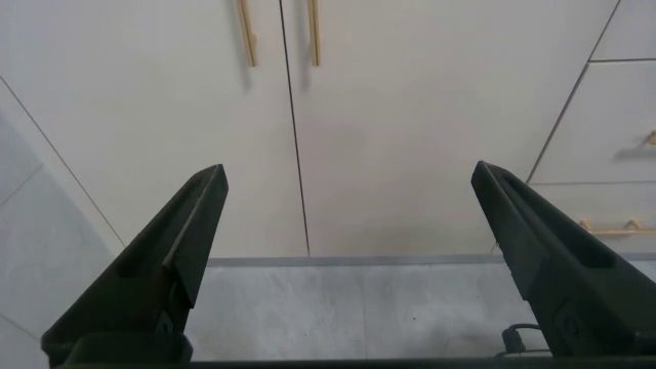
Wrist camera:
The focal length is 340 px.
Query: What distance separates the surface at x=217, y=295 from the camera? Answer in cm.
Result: 75.9
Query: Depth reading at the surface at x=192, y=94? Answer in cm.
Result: 45.3
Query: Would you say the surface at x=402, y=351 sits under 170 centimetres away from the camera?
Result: yep
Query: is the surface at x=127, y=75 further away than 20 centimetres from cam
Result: yep
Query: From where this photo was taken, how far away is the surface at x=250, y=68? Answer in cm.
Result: 42.9
